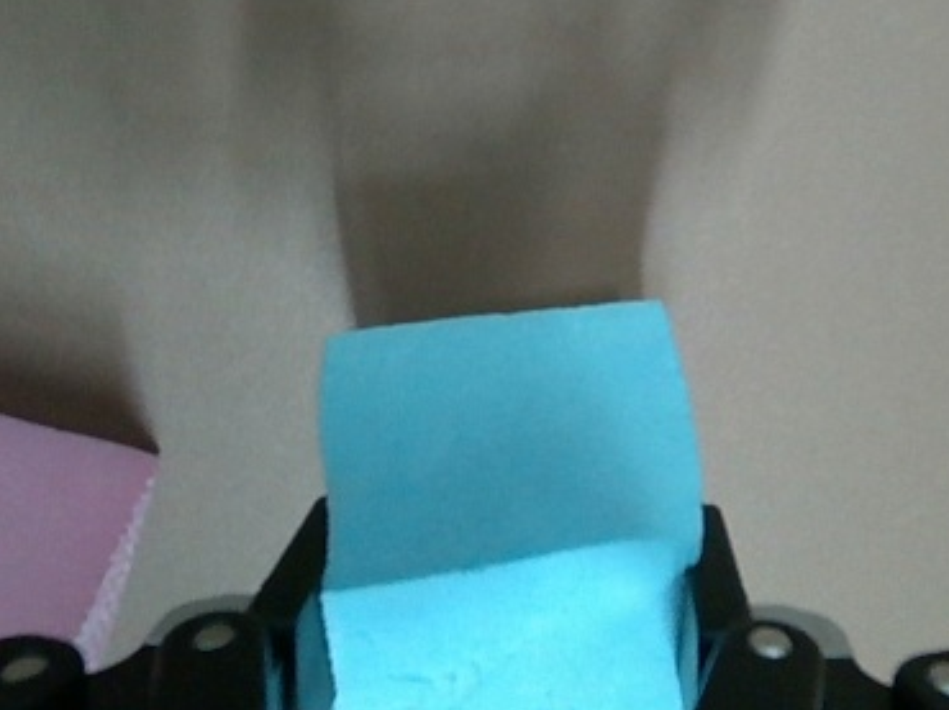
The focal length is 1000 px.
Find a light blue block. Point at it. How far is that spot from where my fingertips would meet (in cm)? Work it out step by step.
Where the fingertips would meet: pixel (517, 586), depth ~ 16.4 cm
Light blue block: pixel (511, 454), depth ~ 14.7 cm
Ahead = object depth - fingertip depth = 14.7 - 16.4 = -1.7 cm
Right of the fingertips ~ 0.0 cm
Down from the fingertips ~ -2.6 cm
Distance = sqrt(ahead**2 + right**2 + down**2) = sqrt((-1.7)**2 + 0.0**2 + (-2.6)**2) = 3.1 cm
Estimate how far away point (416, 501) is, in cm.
14.2
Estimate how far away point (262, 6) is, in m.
0.18
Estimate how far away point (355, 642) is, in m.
0.13
